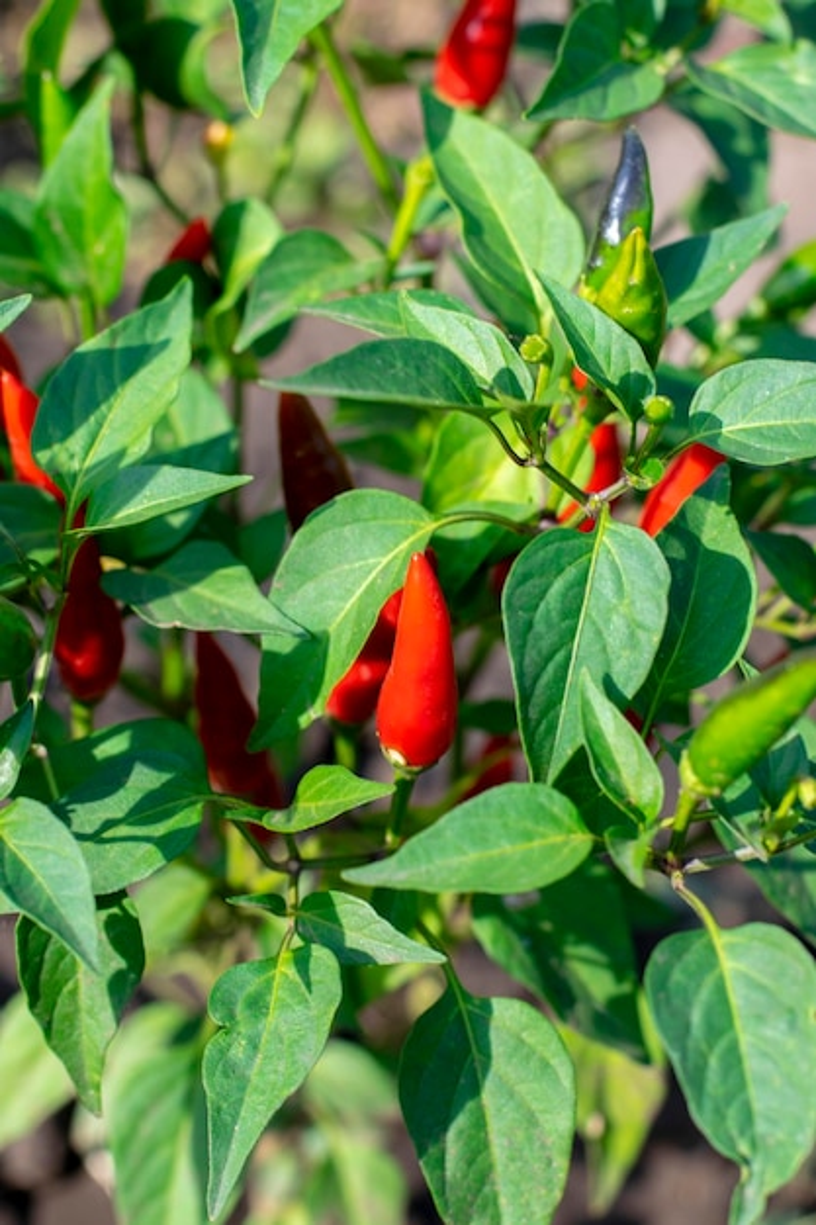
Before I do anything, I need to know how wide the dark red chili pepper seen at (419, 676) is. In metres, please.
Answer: approx. 0.013 m
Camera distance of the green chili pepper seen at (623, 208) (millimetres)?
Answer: approx. 412 mm
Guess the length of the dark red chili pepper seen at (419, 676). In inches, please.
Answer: approx. 1.6 in
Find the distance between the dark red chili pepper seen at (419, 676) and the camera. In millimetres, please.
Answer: approx. 414 mm
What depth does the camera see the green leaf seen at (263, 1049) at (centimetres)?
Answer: approx. 38.1 cm
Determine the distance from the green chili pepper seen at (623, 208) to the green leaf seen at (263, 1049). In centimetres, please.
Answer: approx. 16.9 cm
